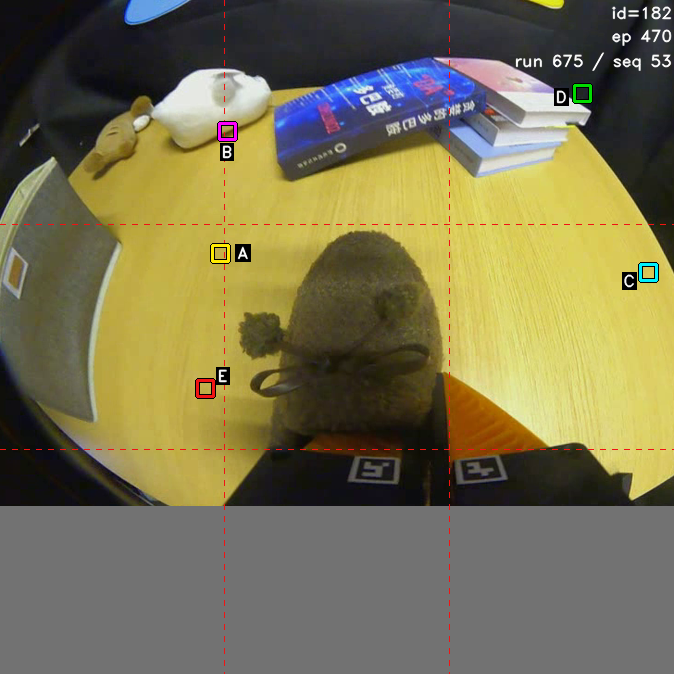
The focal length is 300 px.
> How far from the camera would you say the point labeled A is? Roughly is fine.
12 in.
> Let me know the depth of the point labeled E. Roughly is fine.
9 in.
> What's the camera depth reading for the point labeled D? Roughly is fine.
20 in.
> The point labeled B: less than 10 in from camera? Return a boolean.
False
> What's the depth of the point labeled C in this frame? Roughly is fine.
8 in.
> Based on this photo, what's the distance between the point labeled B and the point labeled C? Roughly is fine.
25 in.
